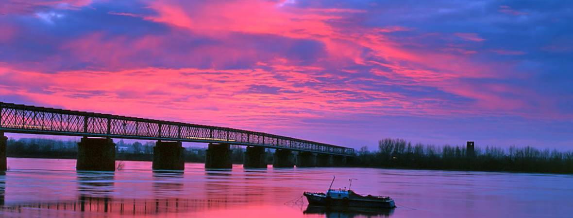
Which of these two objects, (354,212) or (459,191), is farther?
(459,191)

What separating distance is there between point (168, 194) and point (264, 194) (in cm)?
921

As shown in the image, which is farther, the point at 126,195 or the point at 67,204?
the point at 126,195

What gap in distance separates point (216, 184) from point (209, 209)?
33.6 metres

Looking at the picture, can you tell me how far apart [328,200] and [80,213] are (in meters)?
19.4

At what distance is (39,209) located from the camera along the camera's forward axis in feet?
135

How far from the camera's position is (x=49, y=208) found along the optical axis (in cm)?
4166

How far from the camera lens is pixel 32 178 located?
7750 centimetres

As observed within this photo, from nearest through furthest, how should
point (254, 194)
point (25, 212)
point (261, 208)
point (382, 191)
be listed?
point (25, 212) < point (261, 208) < point (254, 194) < point (382, 191)

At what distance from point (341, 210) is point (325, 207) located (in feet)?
6.84

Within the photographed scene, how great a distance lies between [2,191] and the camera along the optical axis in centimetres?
5253

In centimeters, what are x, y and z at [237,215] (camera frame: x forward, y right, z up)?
(4309, -298, -650)

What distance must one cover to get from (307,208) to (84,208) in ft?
52.6

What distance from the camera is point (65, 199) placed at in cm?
4844

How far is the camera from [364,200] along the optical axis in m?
52.2

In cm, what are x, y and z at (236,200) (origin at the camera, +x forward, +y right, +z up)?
(5412, -381, -701)

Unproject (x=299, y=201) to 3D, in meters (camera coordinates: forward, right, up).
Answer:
(56.28, 1.03, -7.33)

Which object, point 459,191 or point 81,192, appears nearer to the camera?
point 81,192

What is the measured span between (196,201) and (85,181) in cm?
2598

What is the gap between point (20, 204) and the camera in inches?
1703

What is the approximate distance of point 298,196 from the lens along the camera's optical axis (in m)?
61.7

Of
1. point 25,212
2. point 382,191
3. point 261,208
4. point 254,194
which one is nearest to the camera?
point 25,212

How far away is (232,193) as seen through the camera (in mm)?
62531
